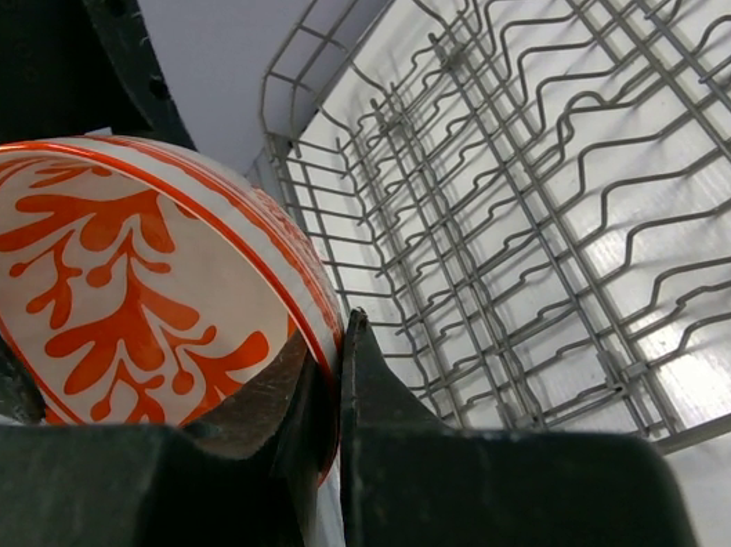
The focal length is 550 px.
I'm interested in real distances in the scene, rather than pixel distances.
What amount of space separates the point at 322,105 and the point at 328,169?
0.095 m

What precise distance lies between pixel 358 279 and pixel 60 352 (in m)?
0.373

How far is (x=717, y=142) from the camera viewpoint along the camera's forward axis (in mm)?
298

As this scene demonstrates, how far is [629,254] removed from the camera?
331 mm

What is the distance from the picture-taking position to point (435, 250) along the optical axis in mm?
447

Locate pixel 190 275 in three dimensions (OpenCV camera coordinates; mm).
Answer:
(-55, 1, 168)

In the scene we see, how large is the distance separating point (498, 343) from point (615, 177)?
138 millimetres

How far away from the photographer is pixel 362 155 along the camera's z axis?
21.40 inches

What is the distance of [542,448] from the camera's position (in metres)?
0.033

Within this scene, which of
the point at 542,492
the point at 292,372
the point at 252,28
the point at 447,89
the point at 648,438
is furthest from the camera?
the point at 252,28

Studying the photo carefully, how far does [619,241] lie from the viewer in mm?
338

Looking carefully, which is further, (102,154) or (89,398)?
(89,398)

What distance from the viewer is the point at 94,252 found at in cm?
16.2

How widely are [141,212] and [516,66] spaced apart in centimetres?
34.1

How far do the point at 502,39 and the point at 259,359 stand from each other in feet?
1.157

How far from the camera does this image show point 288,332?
0.535 ft

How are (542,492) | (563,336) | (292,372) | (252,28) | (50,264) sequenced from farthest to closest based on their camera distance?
(252,28)
(563,336)
(50,264)
(292,372)
(542,492)

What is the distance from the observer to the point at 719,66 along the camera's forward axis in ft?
0.975

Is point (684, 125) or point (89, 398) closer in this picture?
point (89, 398)

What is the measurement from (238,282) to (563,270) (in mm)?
264

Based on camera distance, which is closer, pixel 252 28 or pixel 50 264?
pixel 50 264

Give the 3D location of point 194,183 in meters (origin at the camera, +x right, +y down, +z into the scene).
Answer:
(-0.034, -0.018, 0.108)

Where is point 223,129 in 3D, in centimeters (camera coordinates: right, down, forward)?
(-17.6, -17.9, 66.4)
